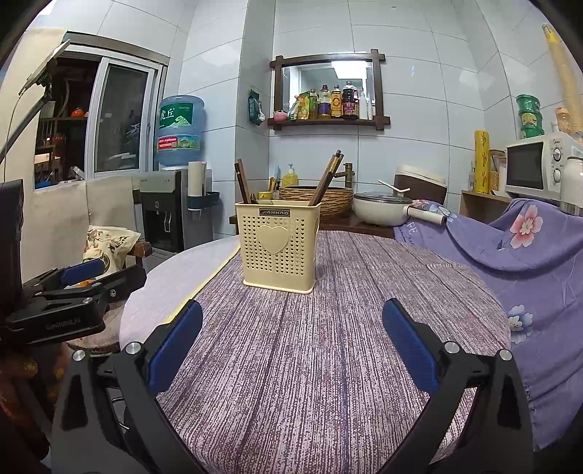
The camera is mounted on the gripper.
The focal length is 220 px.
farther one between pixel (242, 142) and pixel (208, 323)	Pixel (242, 142)
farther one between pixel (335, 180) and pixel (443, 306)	Pixel (335, 180)
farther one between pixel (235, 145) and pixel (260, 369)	Pixel (235, 145)
